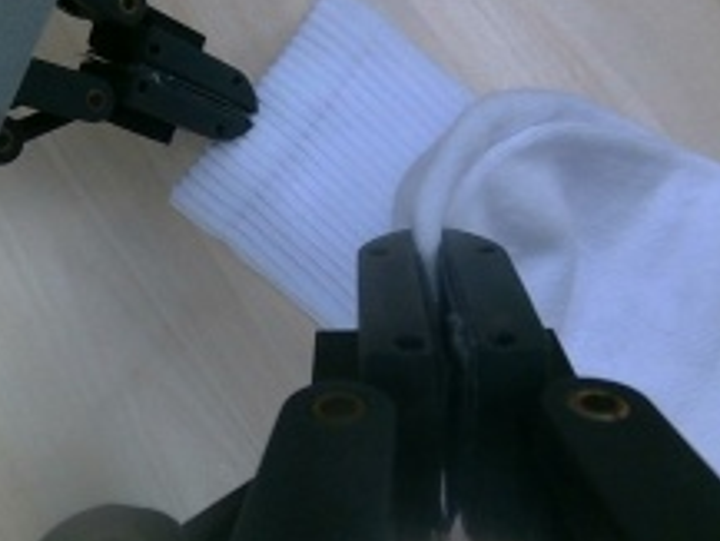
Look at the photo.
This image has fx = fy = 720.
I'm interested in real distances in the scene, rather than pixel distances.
(1) How far is the spot at 247,303 away from the spot at 61,277?
Solution: The 3D distance between the spot at 247,303 and the spot at 61,277 comes to 5.7 centimetres.
(2) Range to the spot at 300,28?
Solution: In this image, the depth of the spot at 300,28 is roughly 19.6 centimetres.
(3) What's the z-distance of the spot at 260,443 from the camera?
Solution: From where the picture was taken, the spot at 260,443 is about 20.7 centimetres away.
(4) Tell me how far into the scene the spot at 61,277 sits, measured from the camera.
Solution: The spot at 61,277 is at a depth of 21.4 centimetres.
